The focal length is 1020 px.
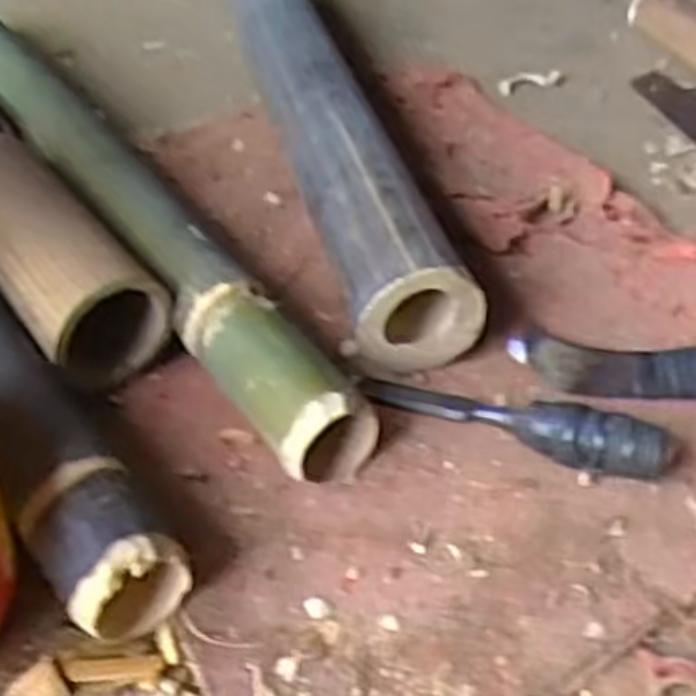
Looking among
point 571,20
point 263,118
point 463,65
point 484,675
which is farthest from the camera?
point 571,20

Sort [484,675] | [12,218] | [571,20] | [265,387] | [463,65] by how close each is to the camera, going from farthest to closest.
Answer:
[571,20]
[463,65]
[12,218]
[265,387]
[484,675]

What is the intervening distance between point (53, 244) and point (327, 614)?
0.924 ft

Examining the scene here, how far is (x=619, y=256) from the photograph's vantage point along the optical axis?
743 mm

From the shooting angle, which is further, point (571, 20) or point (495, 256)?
point (571, 20)

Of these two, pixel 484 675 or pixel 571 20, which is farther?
pixel 571 20

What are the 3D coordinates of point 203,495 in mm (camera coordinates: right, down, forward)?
(-82, 84, 591)

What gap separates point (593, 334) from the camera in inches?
27.22

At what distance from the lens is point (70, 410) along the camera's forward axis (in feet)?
1.85

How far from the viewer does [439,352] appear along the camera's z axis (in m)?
0.65

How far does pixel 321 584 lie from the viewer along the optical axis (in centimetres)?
55.2

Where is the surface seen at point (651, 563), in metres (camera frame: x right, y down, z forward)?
(0.168, 0.119, 0.564)

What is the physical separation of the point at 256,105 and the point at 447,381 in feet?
1.21

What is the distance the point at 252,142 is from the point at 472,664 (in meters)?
0.49

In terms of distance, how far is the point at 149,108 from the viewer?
3.109 ft

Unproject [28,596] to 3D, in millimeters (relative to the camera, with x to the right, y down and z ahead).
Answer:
(-166, 129, 543)

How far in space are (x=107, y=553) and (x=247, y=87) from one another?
546 millimetres

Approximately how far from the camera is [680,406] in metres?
0.65

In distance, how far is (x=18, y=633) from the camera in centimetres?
52.9

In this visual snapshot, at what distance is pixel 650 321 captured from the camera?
2.290ft

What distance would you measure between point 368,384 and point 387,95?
0.35m

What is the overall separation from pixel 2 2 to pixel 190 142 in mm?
374

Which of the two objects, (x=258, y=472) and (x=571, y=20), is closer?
(x=258, y=472)
